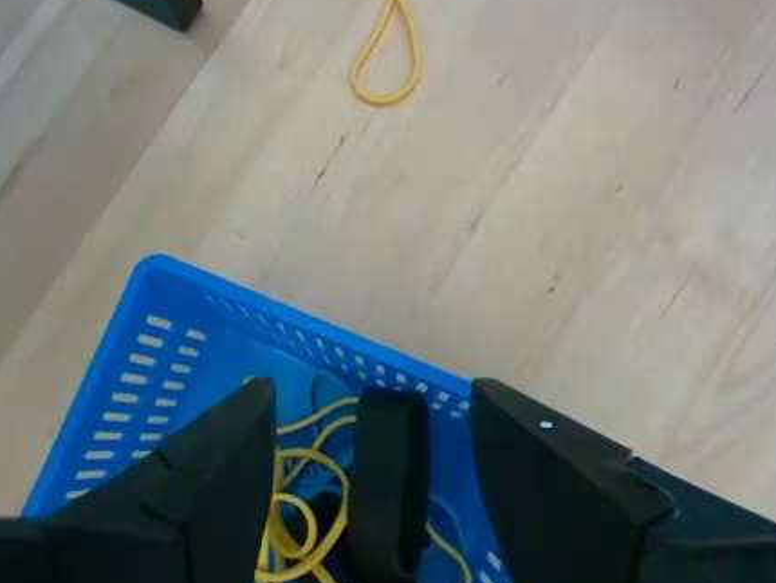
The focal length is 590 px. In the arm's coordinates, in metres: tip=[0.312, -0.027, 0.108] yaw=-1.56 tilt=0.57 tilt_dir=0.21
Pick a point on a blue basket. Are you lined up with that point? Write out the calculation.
Blue basket: at (197, 334)
Spot straight below the gripper: (381, 414)
Offset right in the image ~ -0.070 m
Offset up in the image ~ 0.030 m
Image right, in the arm's axes = (cos(yaw), sin(yaw)) = (cos(-1.56), sin(-1.56)) = (0.011, -1.000)
Image up, in the arm's axes = (-sin(yaw), cos(yaw)) = (1.000, 0.011)
Move = offset right * image right + offset up * image up = -0.070 * (0.011, -1.000) + 0.030 * (1.000, 0.011) = (0.029, 0.070) m
Goal = tip + move = (0.312, -0.027) + (0.029, 0.070) = (0.341, 0.043) m
Length of the move = sqrt(0.029**2 + 0.070**2) = 0.076 m
Lined up (within 0.02 m)? 0.076 >= 0.02, so no
